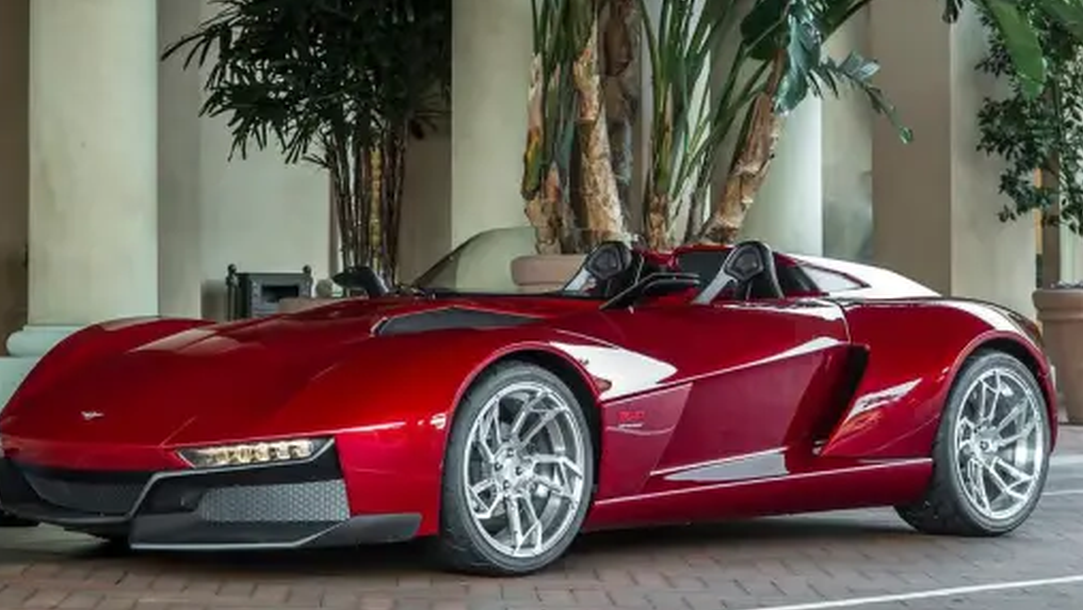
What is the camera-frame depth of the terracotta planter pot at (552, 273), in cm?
1092.2
